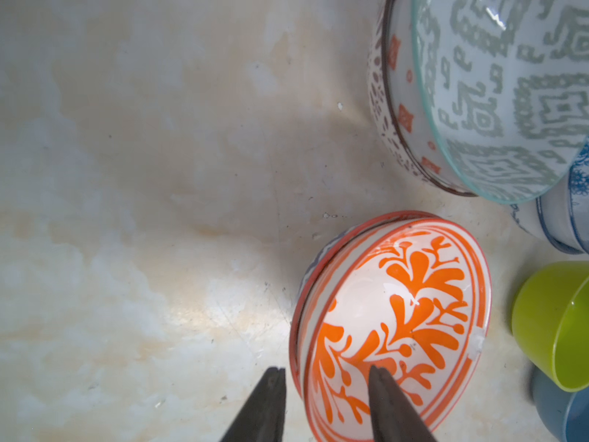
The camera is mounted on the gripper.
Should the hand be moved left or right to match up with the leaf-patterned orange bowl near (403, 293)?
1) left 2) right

2

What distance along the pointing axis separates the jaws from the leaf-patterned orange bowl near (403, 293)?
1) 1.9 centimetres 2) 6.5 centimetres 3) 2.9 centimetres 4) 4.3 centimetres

2

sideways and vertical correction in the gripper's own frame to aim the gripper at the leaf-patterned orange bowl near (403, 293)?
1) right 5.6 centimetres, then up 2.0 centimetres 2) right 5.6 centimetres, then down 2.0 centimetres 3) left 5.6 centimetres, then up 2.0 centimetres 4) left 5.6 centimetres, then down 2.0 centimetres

2

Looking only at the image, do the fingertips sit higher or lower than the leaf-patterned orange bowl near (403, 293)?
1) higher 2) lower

2

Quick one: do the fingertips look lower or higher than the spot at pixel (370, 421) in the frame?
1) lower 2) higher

2

